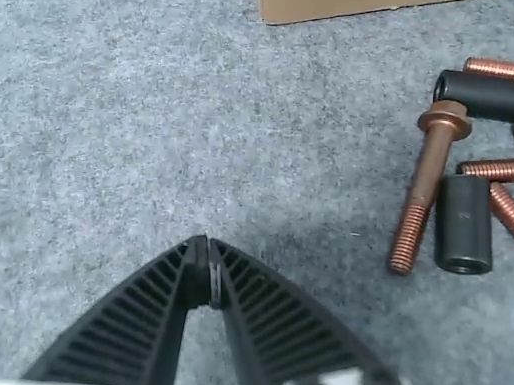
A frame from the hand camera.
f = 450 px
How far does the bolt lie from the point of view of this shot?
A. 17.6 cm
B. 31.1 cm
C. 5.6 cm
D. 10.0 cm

A.

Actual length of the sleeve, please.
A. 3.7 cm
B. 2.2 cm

A.

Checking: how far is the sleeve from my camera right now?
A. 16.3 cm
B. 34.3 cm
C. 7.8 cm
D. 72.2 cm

A.

